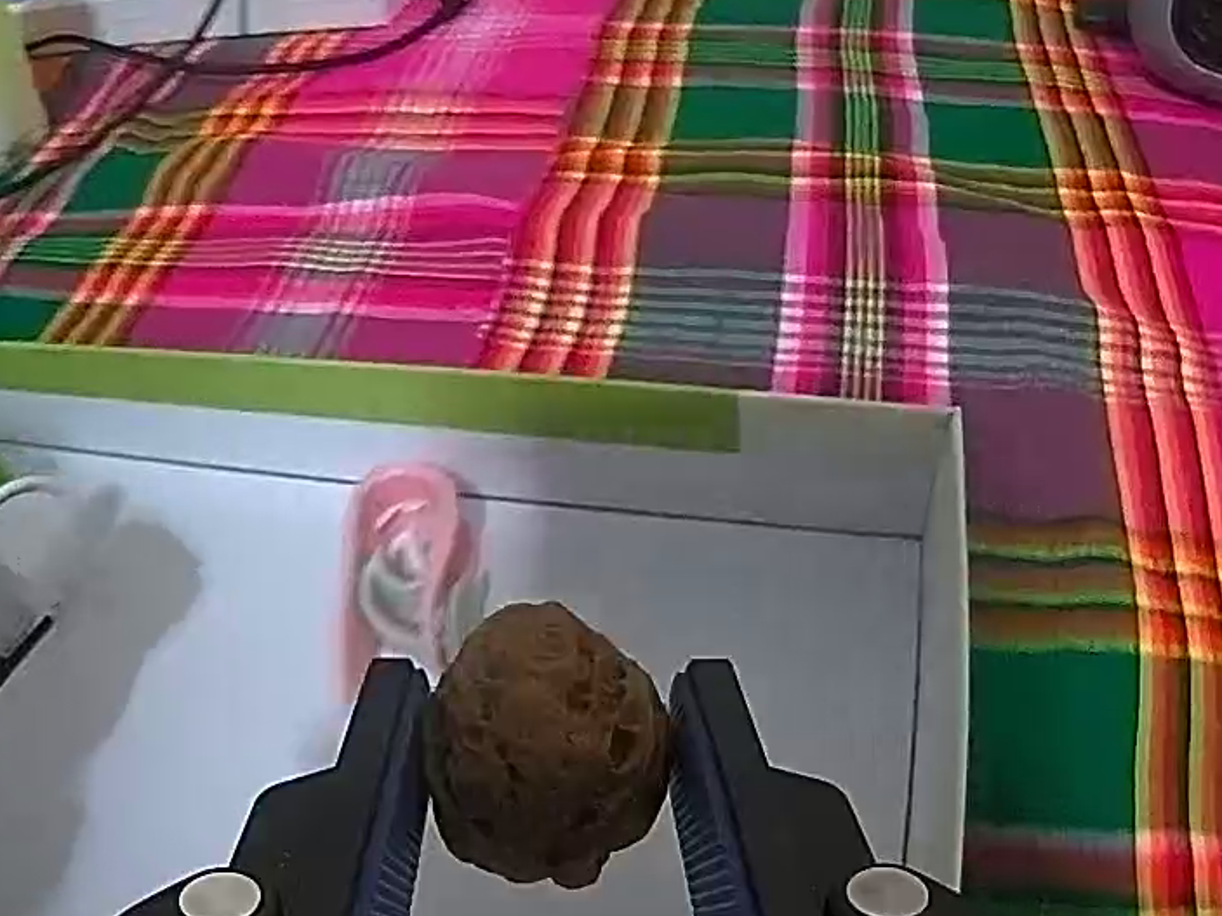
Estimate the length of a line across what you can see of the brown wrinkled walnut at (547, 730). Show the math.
Actual span: about 3.0 cm
Opposite edges: (547, 604), (547, 878)
Apparent span = 878 - 604 = 274 px
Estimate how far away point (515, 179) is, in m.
0.29
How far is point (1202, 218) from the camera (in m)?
0.25
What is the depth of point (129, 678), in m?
0.20
